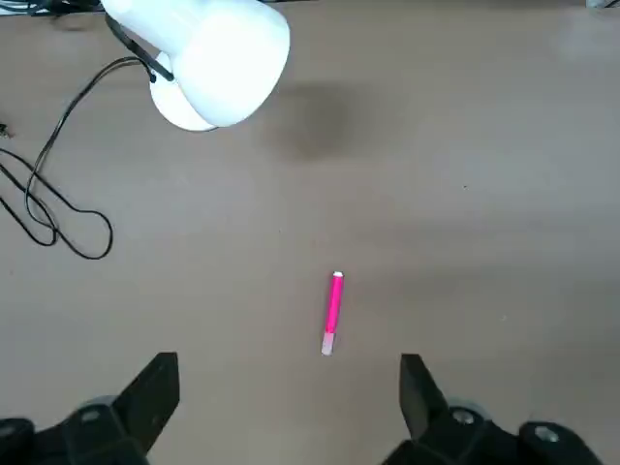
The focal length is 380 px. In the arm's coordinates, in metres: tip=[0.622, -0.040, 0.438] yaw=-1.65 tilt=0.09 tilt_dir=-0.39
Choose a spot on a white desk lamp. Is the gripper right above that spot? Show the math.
White desk lamp: pixel (225, 47)
Going straight down, the gripper lands at: (303, 259)
Gap right in the picture ≈ -0.056 m
Gap up in the picture ≈ 0.192 m
Picture right, in the arm's axes = (cos(yaw), sin(yaw)) = (cos(-1.65), sin(-1.65)) = (-0.079, -0.997)
Picture up, in the arm's axes = (-sin(yaw), cos(yaw)) = (0.997, -0.079)
Move = gap right × picture right + gap up × picture up = -0.056 × (-0.079, -0.997) + 0.192 × (0.997, -0.079) = (0.196, 0.041) m
Target = tip + move = (0.622, -0.040) + (0.196, 0.041) = (0.818, 0.001) m
Length of the move = √(0.196² + 0.041²) = 0.200 m
Lined up (within 0.02 m)? 0.200 ≥ 0.02, so no
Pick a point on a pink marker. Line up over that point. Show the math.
Pink marker: pixel (339, 278)
Going straight down, the gripper lands at: (303, 259)
Gap right in the picture ≈ 0.055 m
Gap up in the picture ≈ -0.029 m
Picture right, in the arm's axes = (cos(yaw), sin(yaw)) = (cos(-1.65), sin(-1.65)) = (-0.079, -0.997)
Picture up, in the arm's axes = (-sin(yaw), cos(yaw)) = (0.997, -0.079)
Move = gap right × picture right + gap up × picture up = 0.055 × (-0.079, -0.997) + (-0.029) × (0.997, -0.079) = (-0.033, -0.053) m
Target = tip + move = (0.622, -0.040) + (-0.033, -0.053) = (0.589, -0.093) m
Length of the move = √((-0.033)² + (-0.053)²) = 0.062 m
Lined up to begin with (within 0.02 m)? 0.062 ≥ 0.02, so no
